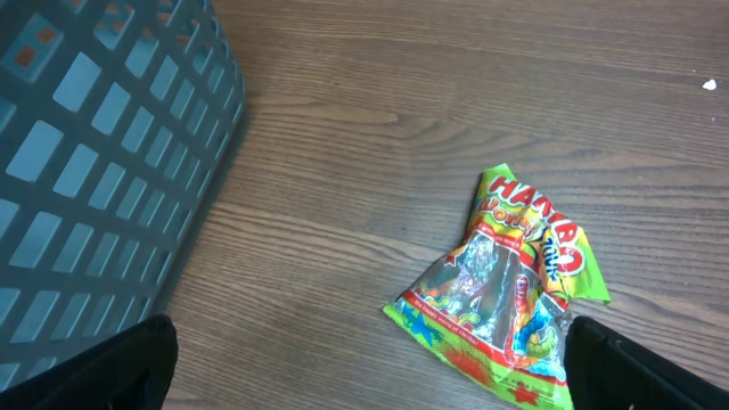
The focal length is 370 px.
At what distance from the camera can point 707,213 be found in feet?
1.004

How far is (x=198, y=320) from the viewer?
31.9cm

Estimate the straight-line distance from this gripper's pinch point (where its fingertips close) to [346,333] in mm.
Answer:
222

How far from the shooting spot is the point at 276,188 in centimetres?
35.1

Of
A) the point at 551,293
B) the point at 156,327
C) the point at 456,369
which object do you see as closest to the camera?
the point at 156,327

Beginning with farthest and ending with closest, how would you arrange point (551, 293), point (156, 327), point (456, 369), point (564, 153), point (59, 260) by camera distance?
point (564, 153) > point (456, 369) > point (551, 293) > point (59, 260) > point (156, 327)

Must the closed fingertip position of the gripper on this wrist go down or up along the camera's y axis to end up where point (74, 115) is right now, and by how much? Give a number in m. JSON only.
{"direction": "up", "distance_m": 0.077}

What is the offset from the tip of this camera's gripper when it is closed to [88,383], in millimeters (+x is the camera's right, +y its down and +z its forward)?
(-47, -3, -33)

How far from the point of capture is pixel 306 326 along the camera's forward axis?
0.309 meters

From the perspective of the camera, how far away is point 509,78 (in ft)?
1.193

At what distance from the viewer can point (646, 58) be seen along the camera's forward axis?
1.168 ft

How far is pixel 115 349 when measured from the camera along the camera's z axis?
70 millimetres

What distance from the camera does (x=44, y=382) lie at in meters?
0.061

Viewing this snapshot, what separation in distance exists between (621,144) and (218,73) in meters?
0.349

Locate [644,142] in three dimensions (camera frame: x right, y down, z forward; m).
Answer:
(0.251, -0.057, 0.330)

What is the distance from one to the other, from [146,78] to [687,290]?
0.412m

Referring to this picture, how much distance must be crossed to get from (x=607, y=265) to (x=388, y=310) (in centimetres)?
18.3

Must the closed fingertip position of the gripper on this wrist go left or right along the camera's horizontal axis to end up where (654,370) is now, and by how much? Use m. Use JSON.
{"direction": "right", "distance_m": 0.049}

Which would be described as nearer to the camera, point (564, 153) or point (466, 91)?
point (564, 153)

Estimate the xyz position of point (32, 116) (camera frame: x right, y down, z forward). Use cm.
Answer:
(-14.2, -3.8, 15.6)

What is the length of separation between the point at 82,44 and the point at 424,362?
29.3cm

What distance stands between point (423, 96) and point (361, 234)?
0.497 feet

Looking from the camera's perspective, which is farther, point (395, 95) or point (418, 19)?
point (418, 19)

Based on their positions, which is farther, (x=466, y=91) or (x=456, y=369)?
(x=466, y=91)

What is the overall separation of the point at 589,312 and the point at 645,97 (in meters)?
0.212

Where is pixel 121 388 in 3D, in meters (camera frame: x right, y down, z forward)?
(-0.045, 0.034, 0.068)

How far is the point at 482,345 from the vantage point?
10.20 inches
